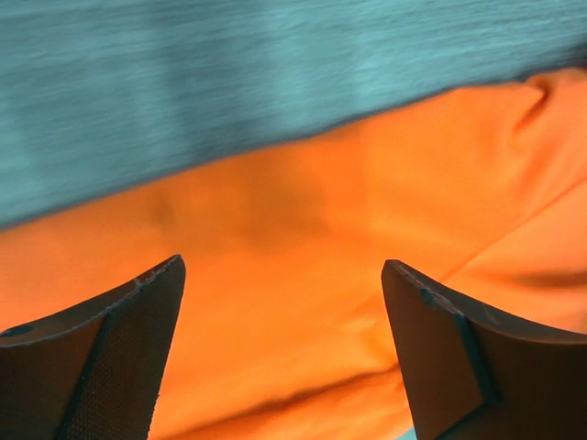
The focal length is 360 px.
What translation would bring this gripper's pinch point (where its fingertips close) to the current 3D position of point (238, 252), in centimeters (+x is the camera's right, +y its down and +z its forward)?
(-2.4, -0.4, 2.4)

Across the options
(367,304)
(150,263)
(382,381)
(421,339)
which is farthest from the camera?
(382,381)

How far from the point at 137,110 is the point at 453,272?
188 mm

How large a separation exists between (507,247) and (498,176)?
5.1 centimetres

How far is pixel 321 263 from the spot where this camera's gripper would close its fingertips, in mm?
41

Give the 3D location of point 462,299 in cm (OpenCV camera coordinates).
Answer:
(4.7, 2.1, 9.9)

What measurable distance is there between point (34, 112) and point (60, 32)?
30 mm

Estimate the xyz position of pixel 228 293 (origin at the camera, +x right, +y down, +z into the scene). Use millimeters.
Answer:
(-33, 36, 181)

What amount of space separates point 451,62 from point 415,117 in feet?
0.095

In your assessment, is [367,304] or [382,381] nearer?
[367,304]

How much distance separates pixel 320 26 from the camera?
145 mm

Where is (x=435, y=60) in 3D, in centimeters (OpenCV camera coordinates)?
(6.4, -7.4, 16.2)

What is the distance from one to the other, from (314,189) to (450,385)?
0.102 metres

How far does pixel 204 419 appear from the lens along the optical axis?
0.211 m

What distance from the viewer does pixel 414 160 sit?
0.178 meters

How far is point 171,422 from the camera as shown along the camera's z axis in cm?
20.6

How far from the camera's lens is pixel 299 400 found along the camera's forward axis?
22.4 cm

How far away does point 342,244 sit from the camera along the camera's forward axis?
0.605 feet

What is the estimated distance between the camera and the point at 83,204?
149 mm

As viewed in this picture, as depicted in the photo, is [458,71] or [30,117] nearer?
[30,117]

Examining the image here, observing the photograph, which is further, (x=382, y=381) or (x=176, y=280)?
(x=382, y=381)

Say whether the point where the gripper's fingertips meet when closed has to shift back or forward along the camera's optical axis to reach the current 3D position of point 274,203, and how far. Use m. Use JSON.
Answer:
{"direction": "forward", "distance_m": 0.019}

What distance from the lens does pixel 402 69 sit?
6.31 inches

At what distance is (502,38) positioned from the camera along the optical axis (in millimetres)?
166

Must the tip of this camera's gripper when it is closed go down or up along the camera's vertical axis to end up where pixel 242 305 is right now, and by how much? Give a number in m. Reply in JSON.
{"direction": "down", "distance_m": 0.025}

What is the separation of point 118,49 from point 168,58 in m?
0.017

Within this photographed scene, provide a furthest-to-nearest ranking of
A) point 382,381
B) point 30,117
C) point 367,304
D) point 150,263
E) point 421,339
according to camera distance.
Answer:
point 382,381
point 367,304
point 150,263
point 30,117
point 421,339
